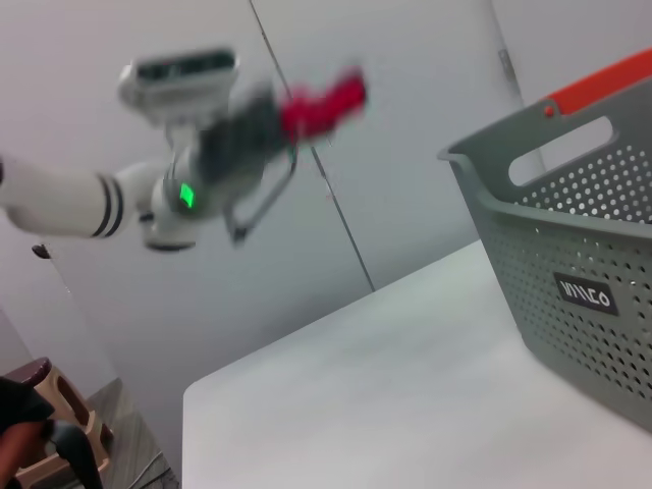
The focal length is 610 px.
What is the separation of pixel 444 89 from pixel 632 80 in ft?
1.231

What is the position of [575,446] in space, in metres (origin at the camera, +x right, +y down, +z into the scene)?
(0.163, 0.133, 0.417)

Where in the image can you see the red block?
(326, 102)

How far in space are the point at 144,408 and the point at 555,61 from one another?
78.9cm

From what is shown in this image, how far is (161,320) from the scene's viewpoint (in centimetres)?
94.6

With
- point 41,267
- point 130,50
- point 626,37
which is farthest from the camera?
point 41,267

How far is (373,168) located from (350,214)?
78 mm

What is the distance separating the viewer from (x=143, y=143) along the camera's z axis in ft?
2.918

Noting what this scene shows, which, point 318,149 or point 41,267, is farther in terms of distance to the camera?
point 41,267

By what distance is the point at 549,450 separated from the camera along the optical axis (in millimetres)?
423

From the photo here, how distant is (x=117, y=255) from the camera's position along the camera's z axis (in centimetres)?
91.7

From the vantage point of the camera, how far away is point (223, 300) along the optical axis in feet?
3.125

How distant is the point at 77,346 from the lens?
3001 mm

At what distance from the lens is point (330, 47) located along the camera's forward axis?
0.892 meters

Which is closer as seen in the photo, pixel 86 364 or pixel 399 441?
pixel 399 441

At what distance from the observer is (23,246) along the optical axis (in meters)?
2.848

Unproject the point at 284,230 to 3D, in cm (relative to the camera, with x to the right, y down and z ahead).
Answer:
(-7.3, -2.6, 94.3)

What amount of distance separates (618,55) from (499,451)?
19.93 inches
